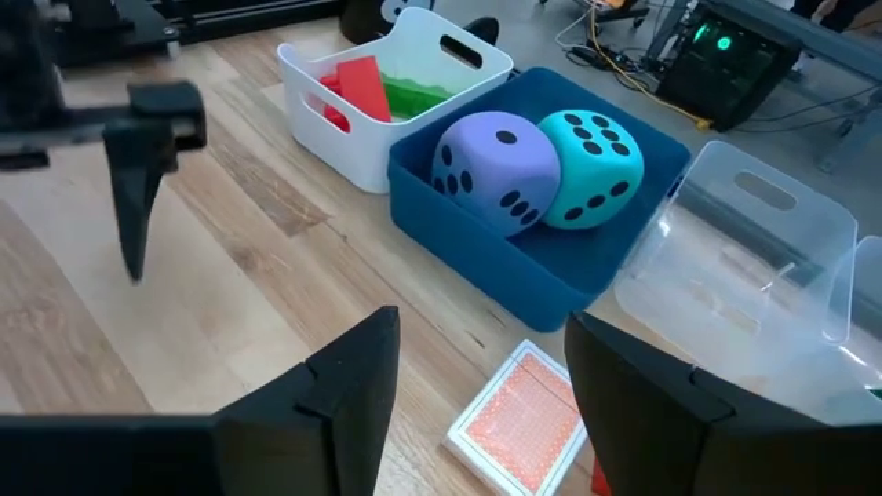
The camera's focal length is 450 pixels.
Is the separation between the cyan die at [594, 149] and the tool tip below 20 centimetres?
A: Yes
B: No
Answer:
B
